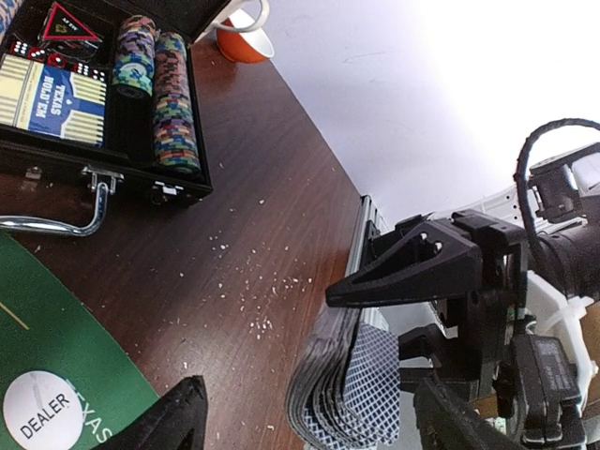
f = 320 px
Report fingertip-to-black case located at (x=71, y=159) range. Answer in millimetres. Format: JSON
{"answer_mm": 190}
